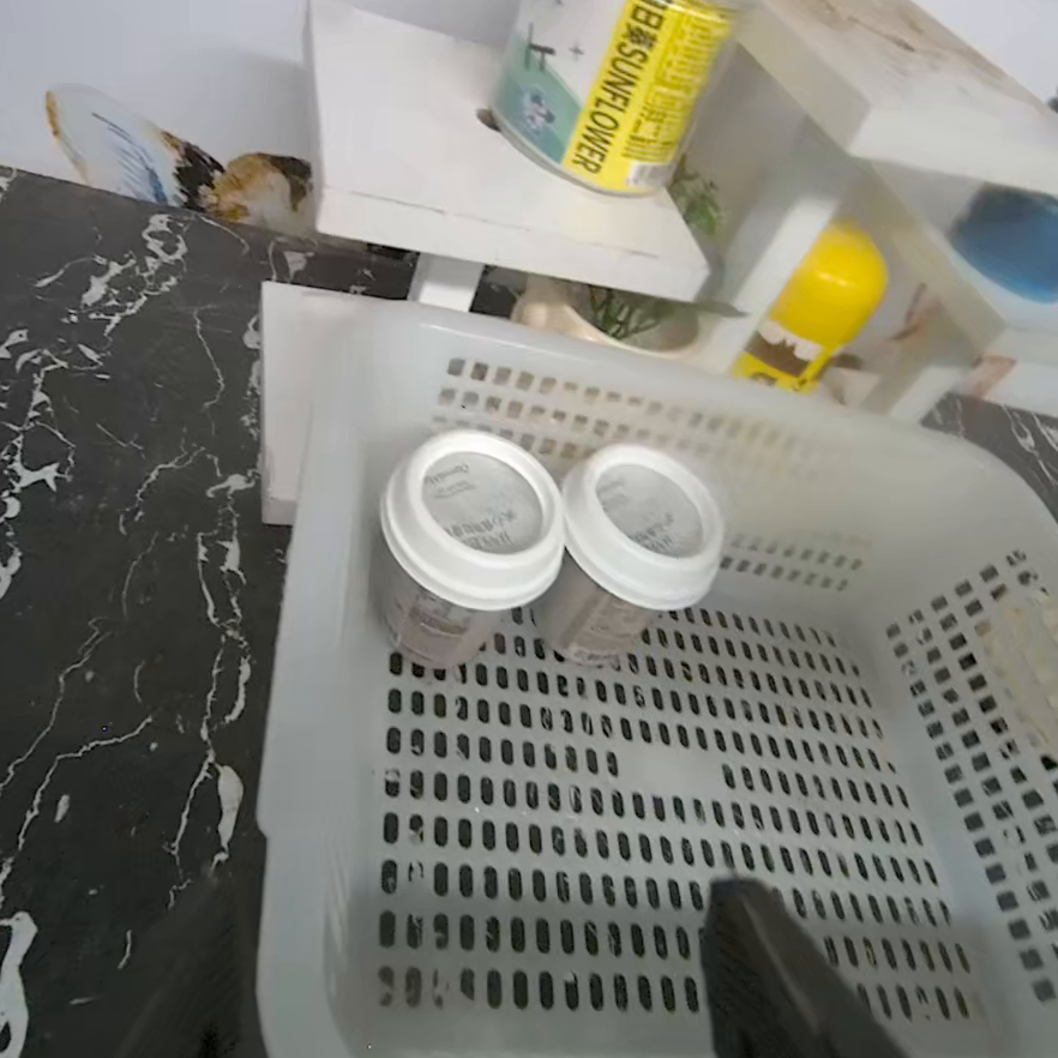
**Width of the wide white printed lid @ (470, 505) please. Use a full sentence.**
In reality, the wide white printed lid @ (470, 505) is 6.8 cm wide.

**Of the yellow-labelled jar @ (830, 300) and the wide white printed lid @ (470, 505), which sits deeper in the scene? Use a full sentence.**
Comparing how far the yellow-labelled jar @ (830, 300) and the wide white printed lid @ (470, 505) are from the camera, the farther is the yellow-labelled jar.

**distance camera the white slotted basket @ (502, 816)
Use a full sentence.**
Along the camera's viewing axis, the white slotted basket @ (502, 816) is 31.0 cm out.

